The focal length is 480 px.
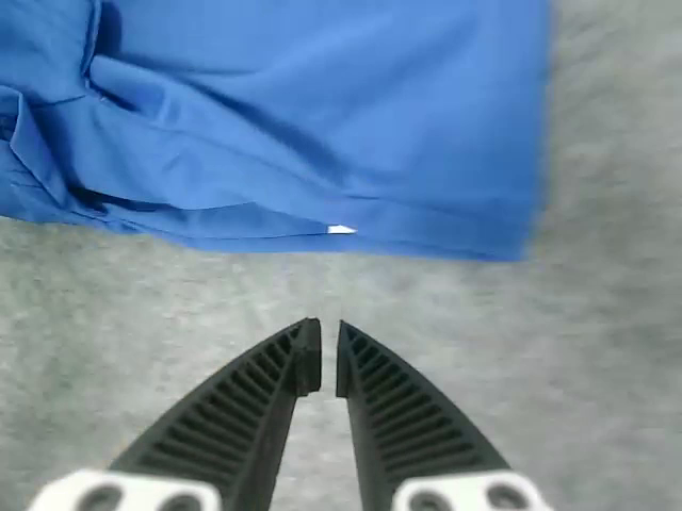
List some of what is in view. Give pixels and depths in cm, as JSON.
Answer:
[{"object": "small white tag", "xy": [341, 228], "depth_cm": 20.8}]

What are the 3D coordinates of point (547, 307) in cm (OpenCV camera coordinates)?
(8.5, 2.2, 20.8)

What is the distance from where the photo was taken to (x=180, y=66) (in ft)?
0.700

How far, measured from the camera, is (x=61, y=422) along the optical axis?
22.6cm

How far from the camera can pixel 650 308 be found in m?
0.205

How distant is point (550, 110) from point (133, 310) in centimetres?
20.5

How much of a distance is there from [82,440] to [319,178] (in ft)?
0.541

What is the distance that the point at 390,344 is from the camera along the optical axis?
0.700 ft

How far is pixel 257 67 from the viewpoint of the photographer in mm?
213

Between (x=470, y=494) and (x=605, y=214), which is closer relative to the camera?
(x=470, y=494)

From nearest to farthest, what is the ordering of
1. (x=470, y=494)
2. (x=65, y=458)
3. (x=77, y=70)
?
(x=470, y=494), (x=77, y=70), (x=65, y=458)

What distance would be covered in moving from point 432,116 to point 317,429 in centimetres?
14.8

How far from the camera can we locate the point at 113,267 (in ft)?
0.725

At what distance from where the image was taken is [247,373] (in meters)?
0.106

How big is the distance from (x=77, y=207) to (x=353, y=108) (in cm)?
12.5

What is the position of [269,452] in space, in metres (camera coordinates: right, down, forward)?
(-0.016, 0.039, 0.096)

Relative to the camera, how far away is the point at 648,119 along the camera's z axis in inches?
7.98

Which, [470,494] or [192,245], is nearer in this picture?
[470,494]
